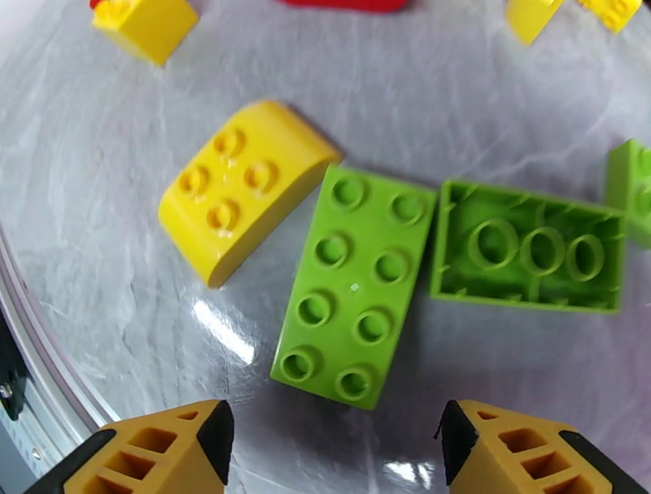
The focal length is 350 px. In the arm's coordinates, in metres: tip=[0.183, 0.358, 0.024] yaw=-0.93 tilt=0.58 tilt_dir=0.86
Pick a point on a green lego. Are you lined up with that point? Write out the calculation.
Green lego: at (367, 237)
Where the gripper would land: (348, 398)
Offset right in the picture: about 0.007 m
Offset up in the picture: about 0.052 m
Picture right, in the arm's axes = (cos(yaw), sin(yaw)) = (cos(-0.93), sin(-0.93)) = (0.598, -0.802)
Picture up, in the arm's axes = (-sin(yaw), cos(yaw)) = (0.802, 0.598)
Move = offset right * picture right + offset up * picture up = 0.007 * (0.598, -0.802) + 0.052 * (0.802, 0.598) = (0.046, 0.025) m
Goal = tip + move = (0.183, 0.358) + (0.046, 0.025) = (0.229, 0.383) m
Distance to move = sqrt(0.046^2 + 0.025^2) = 0.052 m
Lined up (within 0.02 m)? 0.052 >= 0.02, so no
